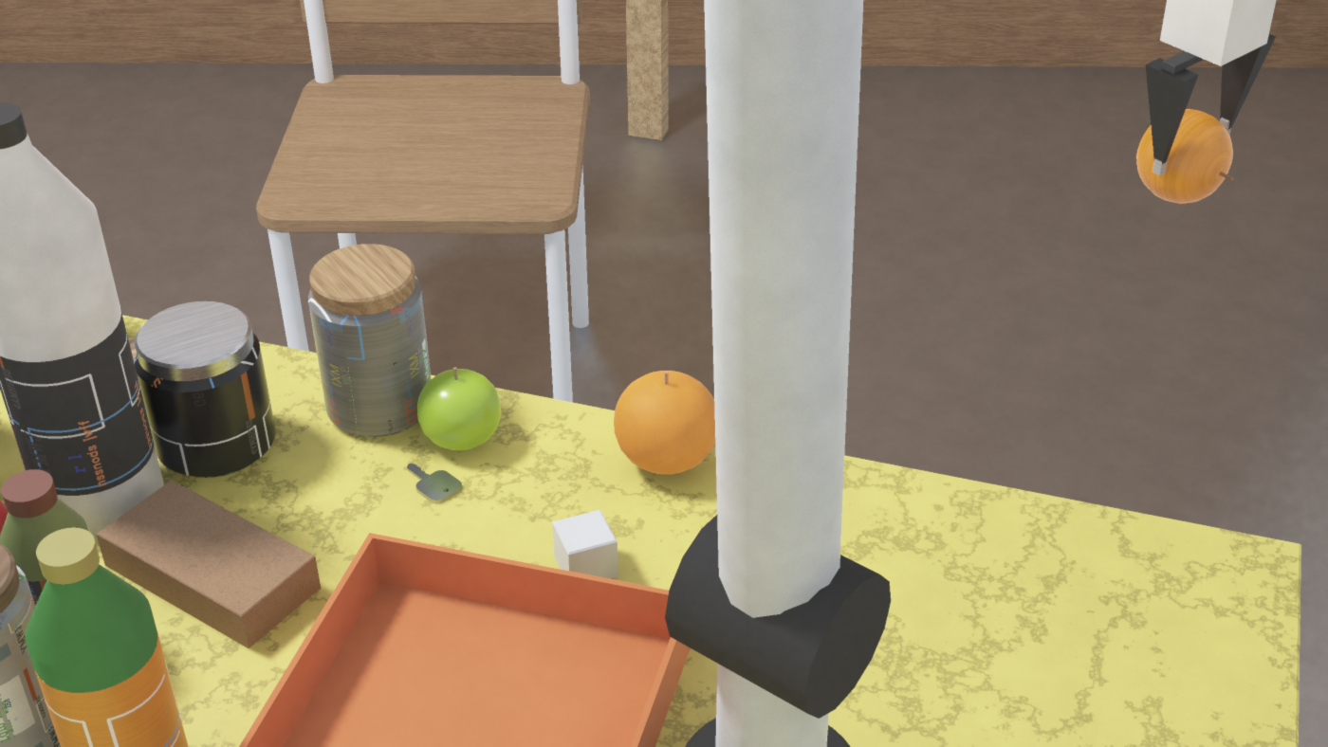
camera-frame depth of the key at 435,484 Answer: About 121 cm.
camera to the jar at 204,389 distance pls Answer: It's 117 cm away.
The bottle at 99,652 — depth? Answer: Close to 90 cm.
